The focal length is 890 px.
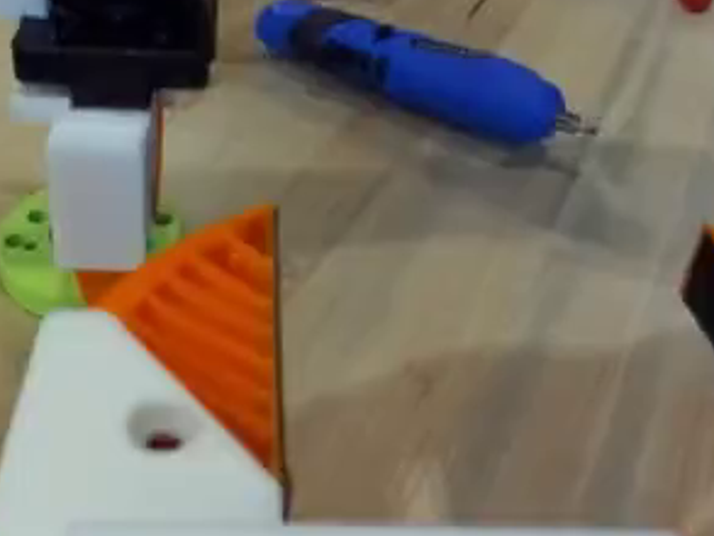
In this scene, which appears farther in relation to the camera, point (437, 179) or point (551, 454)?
point (437, 179)

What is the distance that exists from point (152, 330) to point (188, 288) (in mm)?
12

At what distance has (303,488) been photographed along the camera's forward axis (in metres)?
0.341

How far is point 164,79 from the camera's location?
0.287 meters

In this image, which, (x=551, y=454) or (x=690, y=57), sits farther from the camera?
(x=690, y=57)

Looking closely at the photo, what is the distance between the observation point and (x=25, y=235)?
40.5cm

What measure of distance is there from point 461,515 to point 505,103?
9.92 inches

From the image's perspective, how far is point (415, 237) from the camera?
46.0 cm

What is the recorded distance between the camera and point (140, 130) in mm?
292

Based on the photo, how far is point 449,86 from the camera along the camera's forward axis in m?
0.517

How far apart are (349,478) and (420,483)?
0.027 metres

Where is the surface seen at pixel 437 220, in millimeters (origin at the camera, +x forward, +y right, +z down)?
(473, 42, -25)

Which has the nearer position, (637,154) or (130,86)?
(130,86)

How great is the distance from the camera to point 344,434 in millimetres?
362

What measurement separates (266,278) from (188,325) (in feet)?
0.060

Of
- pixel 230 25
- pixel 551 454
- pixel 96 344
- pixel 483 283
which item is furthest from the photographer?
pixel 230 25

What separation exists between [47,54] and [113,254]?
77 mm

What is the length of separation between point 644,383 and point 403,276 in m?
0.117

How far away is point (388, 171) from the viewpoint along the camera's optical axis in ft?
1.654

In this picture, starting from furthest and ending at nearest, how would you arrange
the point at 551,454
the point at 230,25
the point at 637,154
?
the point at 230,25
the point at 637,154
the point at 551,454

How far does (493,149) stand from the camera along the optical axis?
528 mm

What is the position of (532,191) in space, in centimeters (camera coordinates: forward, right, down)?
(50.1, 9.6, -4.3)

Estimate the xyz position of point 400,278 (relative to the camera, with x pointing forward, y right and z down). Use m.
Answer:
(0.435, 0.021, 0.005)
